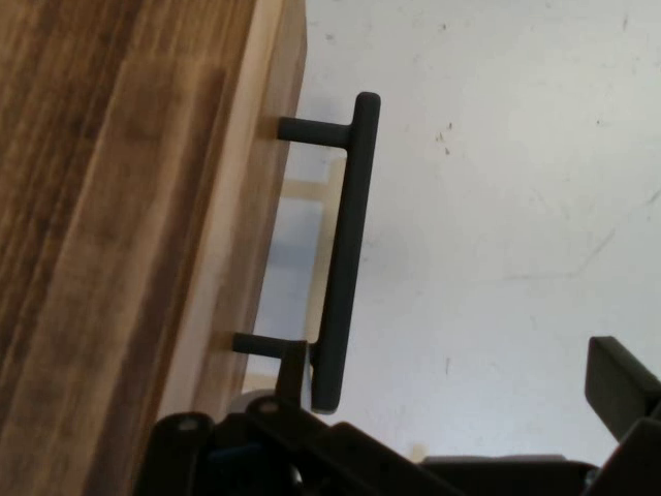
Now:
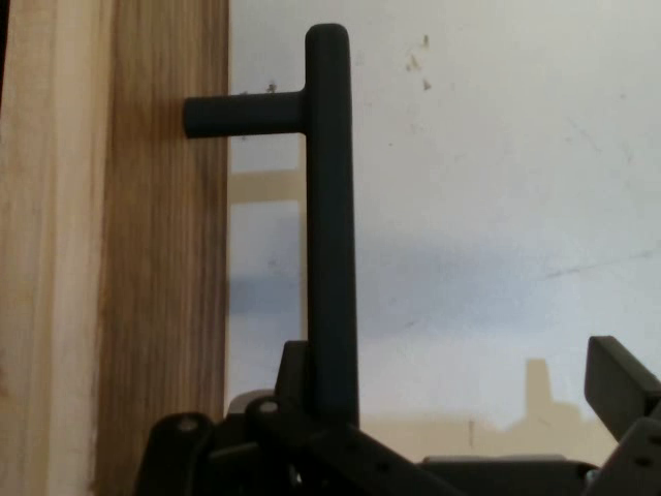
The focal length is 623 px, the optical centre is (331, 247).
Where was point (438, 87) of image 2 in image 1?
[454, 154]
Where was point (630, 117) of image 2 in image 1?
[571, 192]
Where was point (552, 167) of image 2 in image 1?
[519, 214]
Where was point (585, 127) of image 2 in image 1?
[543, 194]
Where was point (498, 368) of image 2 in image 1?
[469, 328]
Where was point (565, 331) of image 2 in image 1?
[515, 312]
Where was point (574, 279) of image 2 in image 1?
[525, 282]
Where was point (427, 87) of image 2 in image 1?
[447, 153]
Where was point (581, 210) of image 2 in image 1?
[534, 242]
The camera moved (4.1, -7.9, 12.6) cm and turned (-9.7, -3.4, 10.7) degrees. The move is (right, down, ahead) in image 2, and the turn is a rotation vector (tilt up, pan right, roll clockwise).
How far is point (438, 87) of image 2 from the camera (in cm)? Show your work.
Match in image 1: (454, 154)
Lens distortion: small
Without the rotation = (454, 154) rotated by (9.7, 3.4, -10.7) degrees = (468, 14)
Shift in y = 14 - 87 = -73 px
Pixels from centre = 14 - 247 = -233 px
Depth = (focal length * move down - pixels from centre * move ahead) / shift = (623 * (-7.9) - (-233) * 12.6) / (-73) = (-4921.7 - (-2935.8)) / (-73) = -1985.9 / (-73) = 27.2 cm
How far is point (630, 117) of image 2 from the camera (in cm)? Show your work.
Match in image 1: (571, 192)
Lens distortion: small
Without the rotation = (571, 192) rotated by (9.7, 3.4, -10.7) degrees = (599, 30)
Shift in y = 30 - 117 = -87 px
Pixels from centre = 30 - 247 = -217 px
Depth = (focal length * move down - pixels from centre * move ahead) / shift = (623 * (-7.9) - (-217) * 12.6) / (-87) = (-4921.7 - (-2734.2)) / (-87) = -2187.5 / (-87) = 25.1 cm
